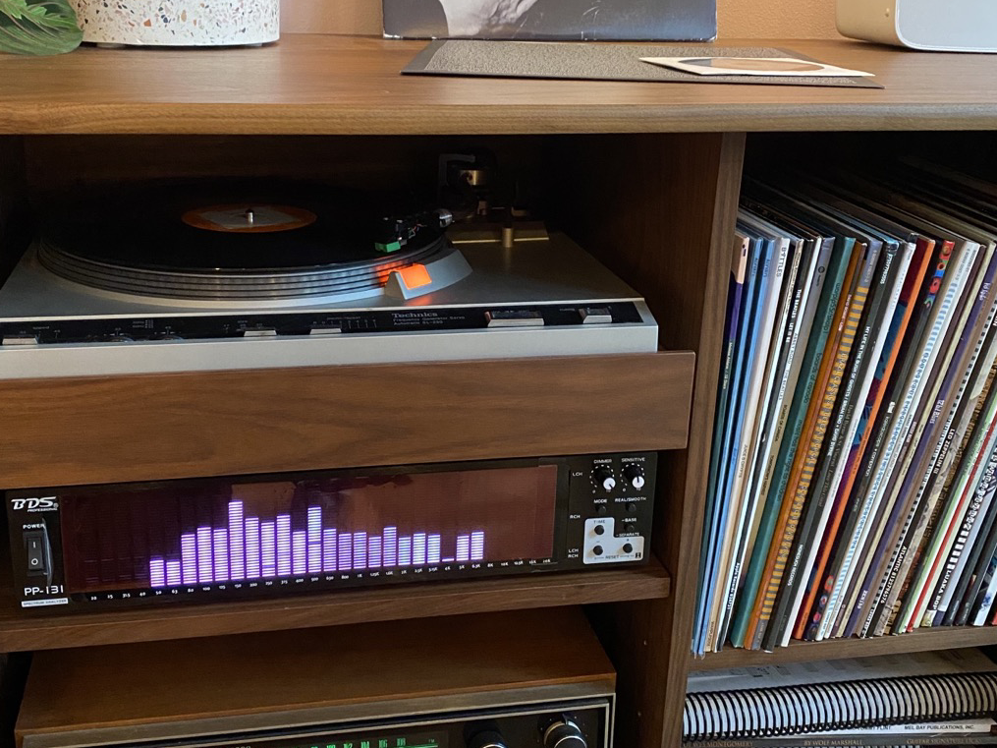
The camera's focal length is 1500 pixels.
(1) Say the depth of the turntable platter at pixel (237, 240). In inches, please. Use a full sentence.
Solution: From the viewpoint of this photo, the turntable platter at pixel (237, 240) is 43.9 in away.
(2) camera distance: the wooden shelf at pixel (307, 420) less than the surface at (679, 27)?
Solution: Yes.
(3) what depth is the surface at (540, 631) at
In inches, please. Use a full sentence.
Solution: Along the camera's viewing axis, the surface at (540, 631) is 49.6 in out.
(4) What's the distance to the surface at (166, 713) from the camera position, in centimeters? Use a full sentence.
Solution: From the lens, the surface at (166, 713) is about 114.6 cm away.
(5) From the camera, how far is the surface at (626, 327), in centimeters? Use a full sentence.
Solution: The distance between the lens and the surface at (626, 327) is 107.9 cm.
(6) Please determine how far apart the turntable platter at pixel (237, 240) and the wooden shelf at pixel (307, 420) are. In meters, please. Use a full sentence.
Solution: The distance from the turntable platter at pixel (237, 240) to the wooden shelf at pixel (307, 420) is 0.163 m.
